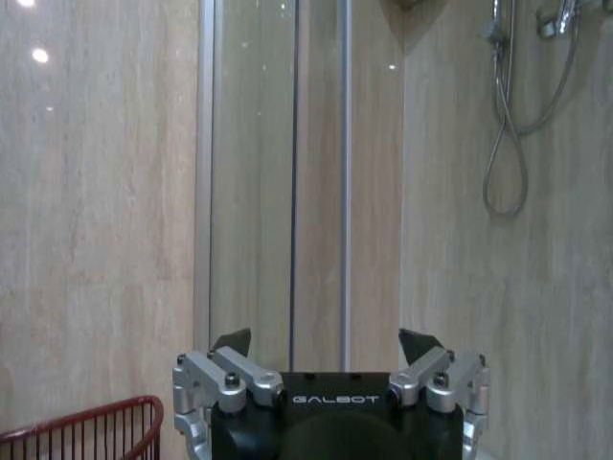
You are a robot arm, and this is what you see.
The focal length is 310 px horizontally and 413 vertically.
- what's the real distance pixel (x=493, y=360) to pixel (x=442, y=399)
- About 103.2 cm
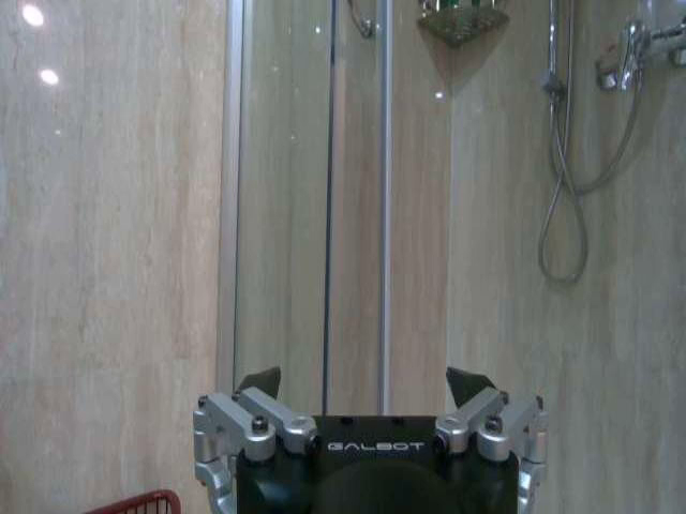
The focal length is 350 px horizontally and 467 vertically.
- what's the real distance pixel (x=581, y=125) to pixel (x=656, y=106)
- About 16.2 cm
